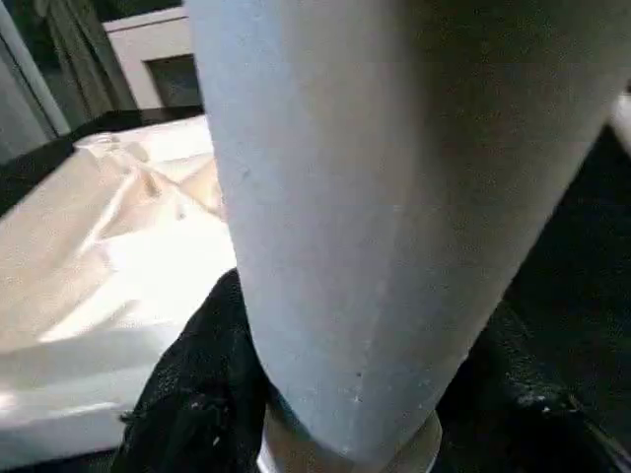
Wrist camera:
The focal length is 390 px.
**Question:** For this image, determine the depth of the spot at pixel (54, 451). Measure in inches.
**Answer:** About 10.5 inches from the camera.

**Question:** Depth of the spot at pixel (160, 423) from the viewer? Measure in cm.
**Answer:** Approximately 5.9 centimetres.

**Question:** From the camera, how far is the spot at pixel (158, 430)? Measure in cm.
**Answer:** The depth is 5.8 centimetres.

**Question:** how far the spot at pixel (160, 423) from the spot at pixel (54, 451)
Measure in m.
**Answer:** Roughly 0.284 metres in a straight line.

